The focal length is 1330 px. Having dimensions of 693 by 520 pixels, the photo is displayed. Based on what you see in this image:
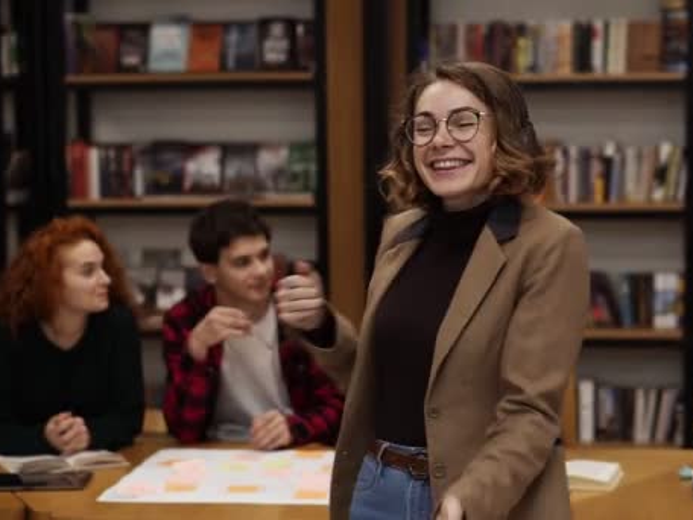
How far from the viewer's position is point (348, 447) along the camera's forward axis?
2.05m

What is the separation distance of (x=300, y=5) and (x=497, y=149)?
345cm

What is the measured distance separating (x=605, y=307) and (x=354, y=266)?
955 mm

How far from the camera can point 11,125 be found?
5.40 m

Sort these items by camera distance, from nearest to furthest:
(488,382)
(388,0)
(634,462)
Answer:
(488,382), (634,462), (388,0)

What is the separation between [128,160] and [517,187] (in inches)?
135

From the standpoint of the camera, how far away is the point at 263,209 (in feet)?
16.5

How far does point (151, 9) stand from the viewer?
17.5 feet

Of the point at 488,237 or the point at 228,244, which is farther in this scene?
the point at 228,244

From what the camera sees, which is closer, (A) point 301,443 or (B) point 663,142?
(A) point 301,443

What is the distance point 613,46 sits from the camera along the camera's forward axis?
4878 millimetres

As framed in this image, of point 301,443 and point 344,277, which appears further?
point 344,277

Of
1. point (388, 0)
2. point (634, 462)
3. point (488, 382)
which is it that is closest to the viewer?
point (488, 382)

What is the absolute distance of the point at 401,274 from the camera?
2014 millimetres

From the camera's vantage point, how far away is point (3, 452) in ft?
10.2

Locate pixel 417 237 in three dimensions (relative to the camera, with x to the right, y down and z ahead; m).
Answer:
(0.11, -0.03, 2.04)

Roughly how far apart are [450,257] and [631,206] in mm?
3039

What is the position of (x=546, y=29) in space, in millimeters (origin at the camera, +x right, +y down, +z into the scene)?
(737, -850, 4907)

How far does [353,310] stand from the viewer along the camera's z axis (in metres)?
4.99

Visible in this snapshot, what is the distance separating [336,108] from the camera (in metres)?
4.93

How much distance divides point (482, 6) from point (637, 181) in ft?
3.03

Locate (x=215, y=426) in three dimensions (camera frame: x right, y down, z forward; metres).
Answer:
(-0.32, 0.41, 3.30)

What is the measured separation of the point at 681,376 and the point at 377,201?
53.3 inches
